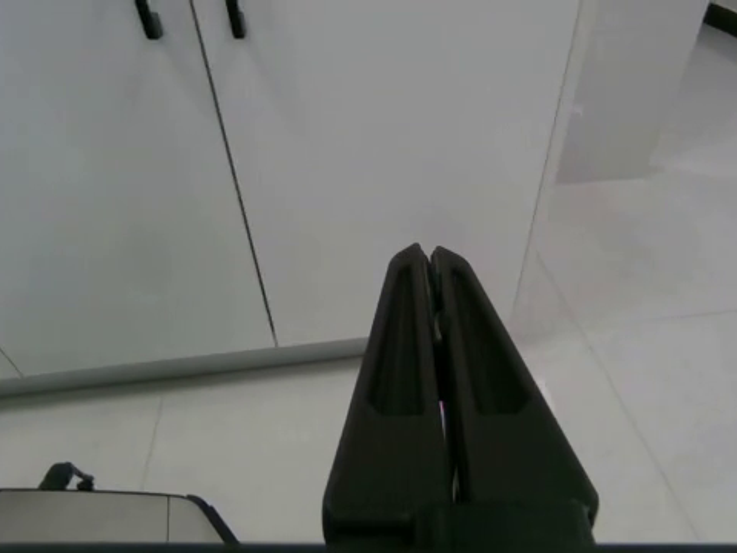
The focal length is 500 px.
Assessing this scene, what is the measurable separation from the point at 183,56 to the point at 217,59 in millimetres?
32

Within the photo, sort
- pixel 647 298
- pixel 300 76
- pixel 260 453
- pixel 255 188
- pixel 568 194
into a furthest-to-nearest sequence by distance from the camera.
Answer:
1. pixel 568 194
2. pixel 647 298
3. pixel 260 453
4. pixel 255 188
5. pixel 300 76

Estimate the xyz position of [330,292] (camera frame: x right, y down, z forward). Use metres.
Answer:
(-0.053, 0.024, 0.735)

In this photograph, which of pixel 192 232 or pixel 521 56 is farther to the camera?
pixel 192 232

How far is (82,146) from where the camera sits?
562 mm

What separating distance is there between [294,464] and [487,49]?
0.630 meters

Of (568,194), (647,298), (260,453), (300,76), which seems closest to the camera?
(300,76)

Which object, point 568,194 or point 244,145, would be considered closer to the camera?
point 244,145

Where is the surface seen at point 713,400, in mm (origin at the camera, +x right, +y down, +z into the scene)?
(583, 210, 812)

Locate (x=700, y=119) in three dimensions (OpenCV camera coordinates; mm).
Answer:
(1021, -484, 1477)

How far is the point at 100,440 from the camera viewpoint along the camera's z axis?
822mm

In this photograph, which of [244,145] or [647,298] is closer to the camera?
[244,145]

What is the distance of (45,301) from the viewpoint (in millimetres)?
702

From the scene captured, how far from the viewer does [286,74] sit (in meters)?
0.529

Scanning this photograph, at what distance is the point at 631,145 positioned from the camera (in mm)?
1319

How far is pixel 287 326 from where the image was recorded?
0.774 metres

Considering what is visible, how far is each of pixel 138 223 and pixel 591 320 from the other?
0.793 metres

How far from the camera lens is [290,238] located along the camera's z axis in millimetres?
665

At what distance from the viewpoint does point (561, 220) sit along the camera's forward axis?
115.7 cm

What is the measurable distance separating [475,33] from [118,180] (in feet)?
1.410

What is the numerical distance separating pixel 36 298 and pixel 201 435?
1.025ft

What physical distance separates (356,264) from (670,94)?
3.414 ft

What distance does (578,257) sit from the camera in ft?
3.499
